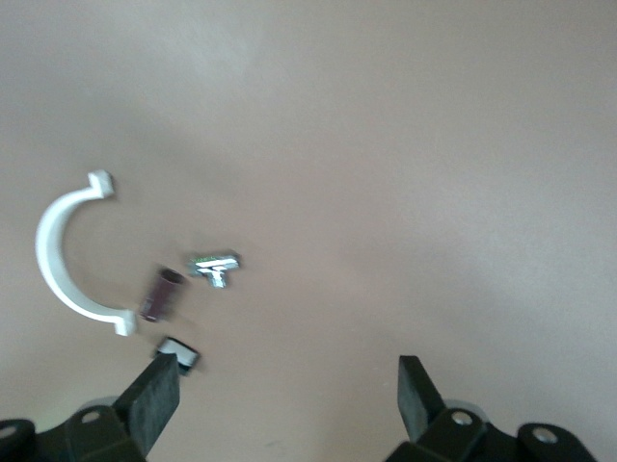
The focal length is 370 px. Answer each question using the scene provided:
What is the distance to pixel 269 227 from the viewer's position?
0.442 metres

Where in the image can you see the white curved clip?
(50, 248)

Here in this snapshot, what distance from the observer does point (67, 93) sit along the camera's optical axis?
1.381 feet

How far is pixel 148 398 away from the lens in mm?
123

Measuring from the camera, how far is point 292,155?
0.423 m

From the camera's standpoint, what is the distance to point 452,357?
465 millimetres

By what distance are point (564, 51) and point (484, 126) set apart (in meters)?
0.107

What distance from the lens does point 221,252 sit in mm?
451

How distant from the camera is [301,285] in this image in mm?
454

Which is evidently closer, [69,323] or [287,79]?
[287,79]

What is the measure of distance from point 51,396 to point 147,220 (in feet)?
0.950

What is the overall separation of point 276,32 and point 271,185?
16.4 centimetres

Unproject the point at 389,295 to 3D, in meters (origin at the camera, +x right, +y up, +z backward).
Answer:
(0.095, -0.074, -0.452)

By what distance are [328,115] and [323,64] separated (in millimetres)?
54

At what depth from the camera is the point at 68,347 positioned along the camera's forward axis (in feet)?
1.601

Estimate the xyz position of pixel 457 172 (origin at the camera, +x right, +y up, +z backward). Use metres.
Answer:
(0.164, 0.070, -0.419)

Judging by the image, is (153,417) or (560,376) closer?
(153,417)
